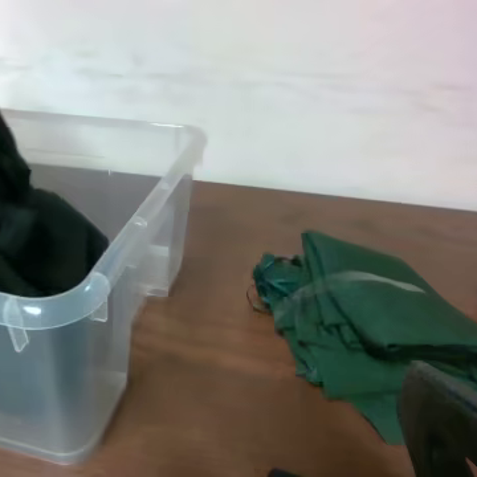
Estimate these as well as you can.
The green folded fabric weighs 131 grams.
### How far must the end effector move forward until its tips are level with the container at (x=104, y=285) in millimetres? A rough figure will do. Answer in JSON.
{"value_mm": 91}

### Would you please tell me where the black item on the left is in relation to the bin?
The black item is in the clear plastic bin, at least partly.

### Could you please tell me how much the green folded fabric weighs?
The green folded fabric weighs 131 grams.

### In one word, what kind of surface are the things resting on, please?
Table

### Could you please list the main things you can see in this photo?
Clear plastic bin, black item, green folded fabric, brown table

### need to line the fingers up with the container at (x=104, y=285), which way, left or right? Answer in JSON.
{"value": "left"}

